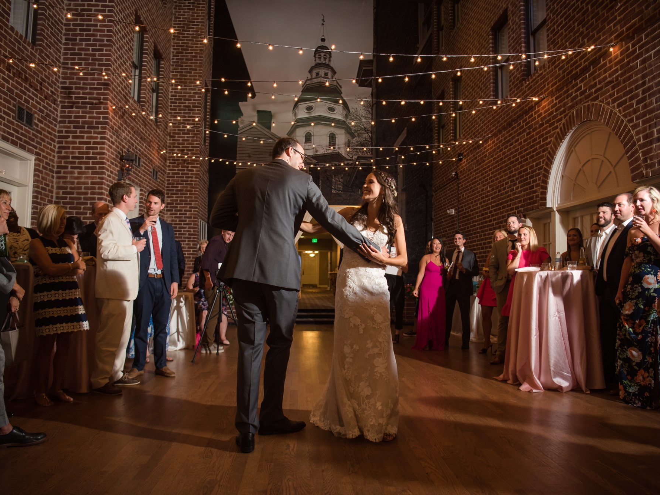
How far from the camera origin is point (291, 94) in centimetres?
771

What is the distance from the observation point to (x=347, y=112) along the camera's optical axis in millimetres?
16206

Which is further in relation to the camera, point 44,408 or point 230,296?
point 230,296

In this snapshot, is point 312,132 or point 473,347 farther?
point 312,132

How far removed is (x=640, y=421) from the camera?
287cm

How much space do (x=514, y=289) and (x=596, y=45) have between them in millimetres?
3045

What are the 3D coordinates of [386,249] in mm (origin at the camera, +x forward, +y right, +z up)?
(2798, 347, -13)

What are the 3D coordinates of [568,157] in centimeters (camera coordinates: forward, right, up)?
(567, 302, 114)

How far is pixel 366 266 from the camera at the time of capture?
2.74 metres

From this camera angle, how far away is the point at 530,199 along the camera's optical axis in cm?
639

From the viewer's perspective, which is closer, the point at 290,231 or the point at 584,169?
the point at 290,231

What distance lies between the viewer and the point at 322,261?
28.3m

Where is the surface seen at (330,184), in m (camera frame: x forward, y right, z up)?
(20.28, 0.04, 2.80)

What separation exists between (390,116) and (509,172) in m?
9.86

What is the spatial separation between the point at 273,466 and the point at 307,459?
18 centimetres

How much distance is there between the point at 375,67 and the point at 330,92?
2533 cm

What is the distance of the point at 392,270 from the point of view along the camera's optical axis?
656 centimetres

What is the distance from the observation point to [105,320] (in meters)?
3.63

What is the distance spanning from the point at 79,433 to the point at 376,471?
1717 millimetres

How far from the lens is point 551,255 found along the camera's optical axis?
6253 millimetres

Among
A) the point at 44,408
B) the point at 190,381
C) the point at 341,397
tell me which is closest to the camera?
the point at 341,397

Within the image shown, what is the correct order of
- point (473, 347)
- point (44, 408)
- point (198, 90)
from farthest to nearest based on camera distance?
point (198, 90)
point (473, 347)
point (44, 408)

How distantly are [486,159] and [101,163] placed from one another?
6.16 meters
